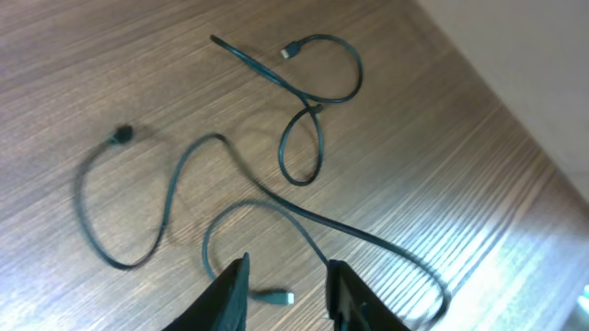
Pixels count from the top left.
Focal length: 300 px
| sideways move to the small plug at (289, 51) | left: 6 millimetres |
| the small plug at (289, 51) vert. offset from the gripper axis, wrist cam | up: 41 millimetres |
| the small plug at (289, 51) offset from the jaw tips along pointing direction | 377 millimetres |
